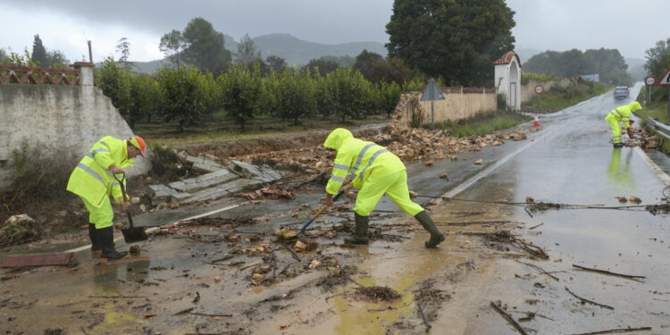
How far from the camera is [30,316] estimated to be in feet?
13.6

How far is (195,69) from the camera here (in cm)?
1895

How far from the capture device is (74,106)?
995 cm

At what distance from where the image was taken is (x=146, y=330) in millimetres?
3783

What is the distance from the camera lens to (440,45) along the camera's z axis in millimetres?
41156

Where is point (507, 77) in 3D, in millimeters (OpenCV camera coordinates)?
(13401, -6995, 36562)

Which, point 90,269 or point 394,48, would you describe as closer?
point 90,269

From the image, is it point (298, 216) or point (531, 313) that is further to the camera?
point (298, 216)

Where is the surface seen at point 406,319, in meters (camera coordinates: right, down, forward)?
(0.57, 1.21, 3.77)

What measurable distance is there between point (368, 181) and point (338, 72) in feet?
69.4

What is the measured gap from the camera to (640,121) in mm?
25031

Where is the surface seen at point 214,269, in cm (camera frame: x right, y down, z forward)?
(-133, 113, 523)

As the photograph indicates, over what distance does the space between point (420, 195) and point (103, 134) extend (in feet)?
23.2

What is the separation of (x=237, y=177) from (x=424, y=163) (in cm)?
550

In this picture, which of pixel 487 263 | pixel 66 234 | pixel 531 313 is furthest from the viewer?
pixel 66 234

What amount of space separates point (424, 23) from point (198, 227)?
126 feet

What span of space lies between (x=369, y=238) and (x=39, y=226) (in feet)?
18.4

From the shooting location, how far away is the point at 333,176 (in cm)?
571

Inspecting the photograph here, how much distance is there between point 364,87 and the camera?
87.7 feet

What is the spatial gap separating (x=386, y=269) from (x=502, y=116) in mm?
29646

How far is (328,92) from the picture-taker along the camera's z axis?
85.1 feet

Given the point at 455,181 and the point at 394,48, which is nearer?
the point at 455,181

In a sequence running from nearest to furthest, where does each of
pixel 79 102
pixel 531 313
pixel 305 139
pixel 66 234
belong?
pixel 531 313
pixel 66 234
pixel 79 102
pixel 305 139
